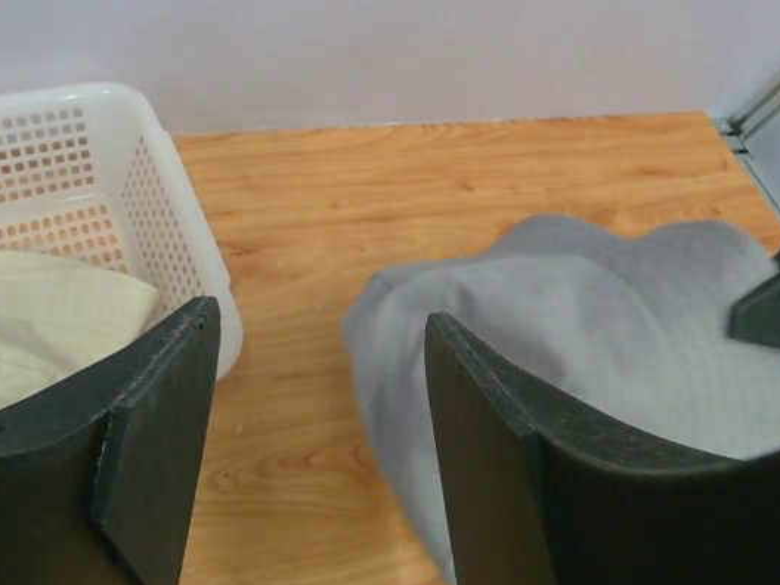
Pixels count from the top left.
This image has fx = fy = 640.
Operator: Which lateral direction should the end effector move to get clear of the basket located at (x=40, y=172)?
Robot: Right.
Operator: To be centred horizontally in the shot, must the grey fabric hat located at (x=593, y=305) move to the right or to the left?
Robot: Left.
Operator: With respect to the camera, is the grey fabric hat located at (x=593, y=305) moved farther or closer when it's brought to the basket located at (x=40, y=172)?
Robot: Farther.
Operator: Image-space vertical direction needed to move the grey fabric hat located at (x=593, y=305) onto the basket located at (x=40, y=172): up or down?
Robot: Up.
